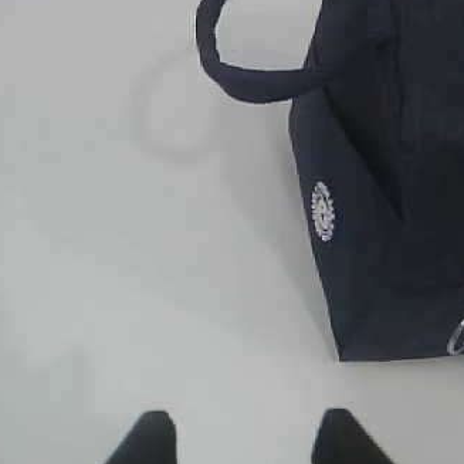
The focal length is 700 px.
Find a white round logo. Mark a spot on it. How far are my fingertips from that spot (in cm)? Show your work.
Where the fingertips would meet: pixel (245, 459), depth ≈ 12.0 cm
White round logo: pixel (324, 210), depth ≈ 39.1 cm
Forward = object depth - fingertip depth = 39.1 - 12.0 = 27.1 cm
Right of the fingertips ≈ 4.9 cm
Down from the fingertips ≈ -6.8 cm
Distance = sqrt(forward^2 + right^2 + down^2) = sqrt(27.1^2 + 4.9^2 + (-6.8)^2) = 28.4 cm
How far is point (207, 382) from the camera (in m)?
0.410
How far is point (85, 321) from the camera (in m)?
0.439
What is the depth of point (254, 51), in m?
0.586
